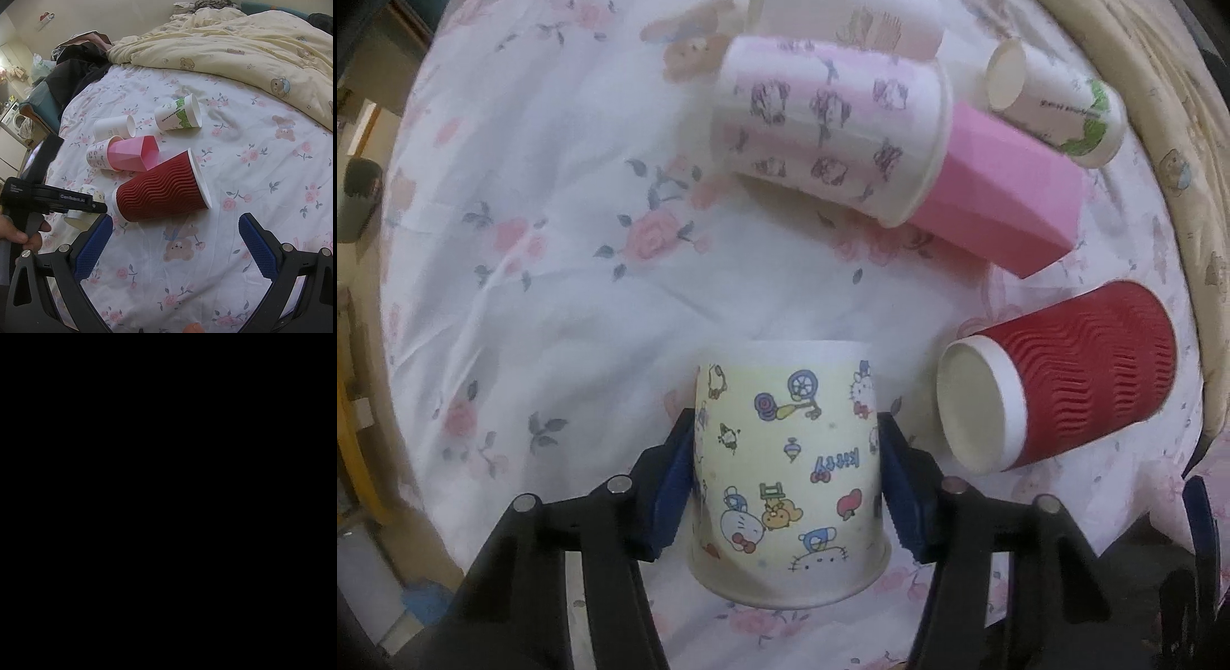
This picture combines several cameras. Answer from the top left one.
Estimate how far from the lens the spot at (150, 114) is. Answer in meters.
Roughly 0.393 m.
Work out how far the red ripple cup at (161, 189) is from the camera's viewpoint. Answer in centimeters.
Roughly 18.8 cm.
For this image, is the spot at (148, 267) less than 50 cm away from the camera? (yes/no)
Yes.
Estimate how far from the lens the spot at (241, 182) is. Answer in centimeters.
Roughly 22.5 cm.
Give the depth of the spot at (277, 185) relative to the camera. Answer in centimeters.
Roughly 19.5 cm.
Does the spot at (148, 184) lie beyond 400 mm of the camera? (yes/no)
No.
